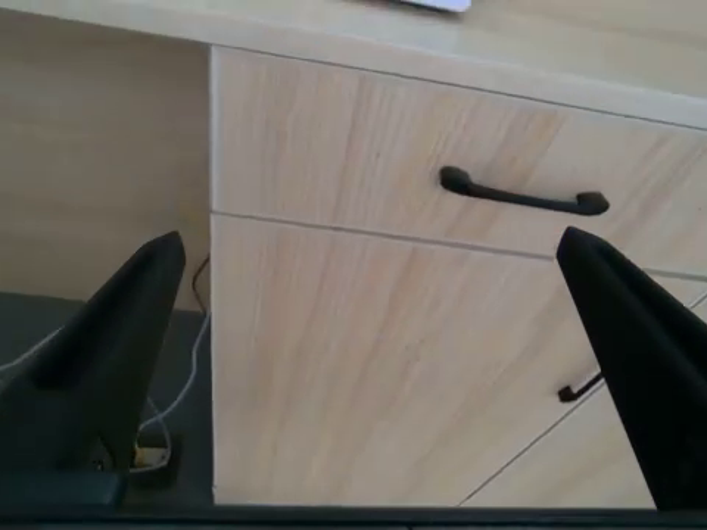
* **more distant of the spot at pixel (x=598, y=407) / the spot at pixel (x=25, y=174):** The spot at pixel (x=25, y=174).
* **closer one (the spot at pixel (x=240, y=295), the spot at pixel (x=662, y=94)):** The spot at pixel (x=662, y=94).
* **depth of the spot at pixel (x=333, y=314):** 46.9 cm.
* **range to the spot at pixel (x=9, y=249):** 107.5 cm.
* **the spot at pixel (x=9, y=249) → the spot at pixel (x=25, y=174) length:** 25.1 cm.
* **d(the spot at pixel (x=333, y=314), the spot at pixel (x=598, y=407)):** 45.3 cm.
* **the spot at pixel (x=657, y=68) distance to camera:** 34.5 cm.
